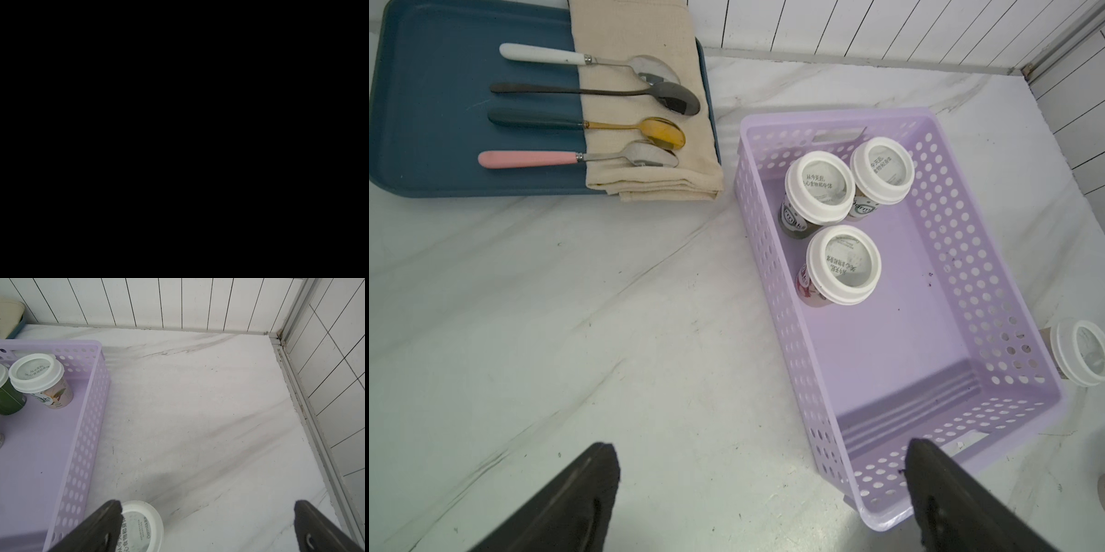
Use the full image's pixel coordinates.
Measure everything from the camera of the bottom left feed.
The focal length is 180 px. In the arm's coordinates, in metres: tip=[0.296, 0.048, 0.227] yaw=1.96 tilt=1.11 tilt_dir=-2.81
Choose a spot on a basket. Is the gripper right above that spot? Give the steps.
Basket: at (77, 477)
Where the gripper would land: (192, 536)
Error right in the picture: about -0.163 m
Error up in the picture: about 0.057 m
Picture right, in the arm's axes = (cos(yaw), sin(yaw)) = (cos(1.96), sin(1.96)) = (-0.379, 0.925)
Picture up, in the arm's axes = (-sin(yaw), cos(yaw)) = (-0.925, -0.379)
Move = error right * picture right + error up * picture up = -0.163 * (-0.379, 0.925) + 0.057 * (-0.925, -0.379) = (0.009, -0.172) m
New position = tip + move = (0.296, 0.048) + (0.009, -0.172) = (0.305, -0.124) m
Distance to move = sqrt(0.009^2 + (-0.172)^2) = 0.172 m
Lined up (within 0.02 m)? 0.172 >= 0.02, so no
